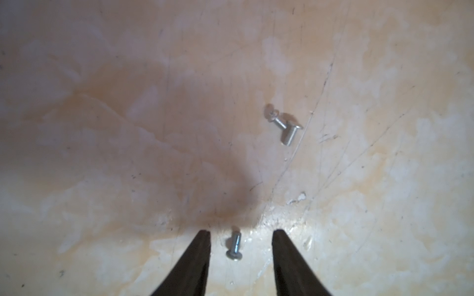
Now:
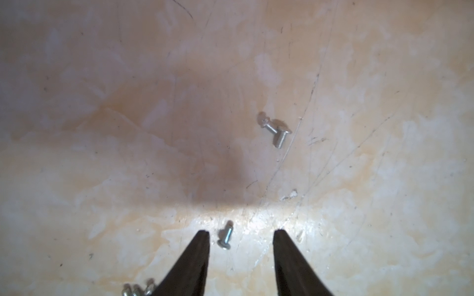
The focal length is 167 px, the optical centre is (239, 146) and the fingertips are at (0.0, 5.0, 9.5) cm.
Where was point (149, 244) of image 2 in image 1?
[135, 257]
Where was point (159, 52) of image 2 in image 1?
[149, 28]
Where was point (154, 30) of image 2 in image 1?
[143, 1]
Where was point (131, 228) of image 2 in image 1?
[113, 239]
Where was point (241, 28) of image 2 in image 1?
[247, 5]
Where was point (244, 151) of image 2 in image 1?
[248, 148]
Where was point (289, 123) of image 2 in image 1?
[299, 117]
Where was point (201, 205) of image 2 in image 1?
[198, 211]
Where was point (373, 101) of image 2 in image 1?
[388, 96]
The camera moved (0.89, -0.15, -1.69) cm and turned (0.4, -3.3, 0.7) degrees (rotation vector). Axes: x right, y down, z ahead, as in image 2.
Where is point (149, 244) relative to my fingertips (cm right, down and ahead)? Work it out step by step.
Match in image 1: (135, 257)
Lens distortion: small
Corrected for the turn = (135, 257) rotated by (-0.4, 3.3, -0.7) degrees = (149, 256)
Parallax in y = 256 - 244 = 12 px
Pixels from centre = 256 - 146 = 110 px
Depth = (focal length * move down - pixels from centre * move ahead) / parallax = (167 * (-0.15) - 110 * (-1.69)) / 12 = (-25.05 - (-185.9)) / 12 = 160.85 / 12 = 13.4 cm
Right of the camera: about -7.2 cm
Down from the camera: about 7.5 cm
From the fingertips = (right, down, depth) - fingertips = (-7.2, 7.5, 13.4) - (0.0, 5.0, 9.5) = (-7.2, 2.5, 3.9) cm
Between the fingers? no
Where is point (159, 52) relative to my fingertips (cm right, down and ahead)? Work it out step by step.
Match in image 1: (149, 28)
Lens distortion: small
Corrected for the turn = (149, 28) rotated by (-0.4, 3.3, -0.7) degrees = (160, 34)
Parallax in y = 34 - 52 = -18 px
Pixels from centre = 34 - 146 = -112 px
Depth = (focal length * move down - pixels from centre * move ahead) / parallax = (167 * (-0.15) - (-112) * (-1.69)) / (-18) = (-25.05 - 189.28) / (-18) = -214.33 / (-18) = 11.9 cm
Right of the camera: about -5.7 cm
Down from the camera: about -6.3 cm
From the fingertips = (right, down, depth) - fingertips = (-5.7, -6.3, 11.9) - (0.0, 5.0, 9.5) = (-5.7, -11.3, 2.4) cm
Between the fingers? no
